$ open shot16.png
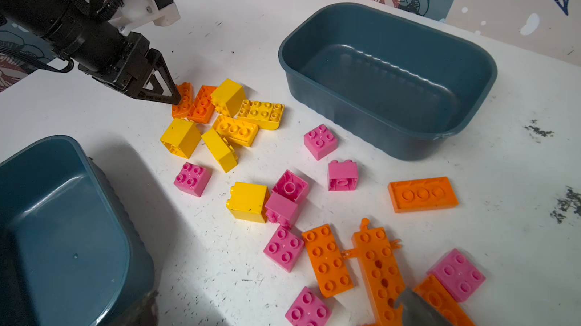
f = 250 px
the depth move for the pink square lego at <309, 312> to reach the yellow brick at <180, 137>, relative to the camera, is farther
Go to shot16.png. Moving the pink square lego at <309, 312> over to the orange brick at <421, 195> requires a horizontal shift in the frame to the right.
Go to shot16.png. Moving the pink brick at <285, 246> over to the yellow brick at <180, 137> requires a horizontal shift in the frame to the left.
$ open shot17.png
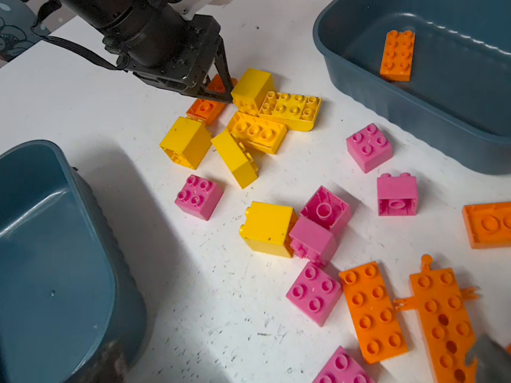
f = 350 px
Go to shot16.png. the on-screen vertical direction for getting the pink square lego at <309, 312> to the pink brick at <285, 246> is up
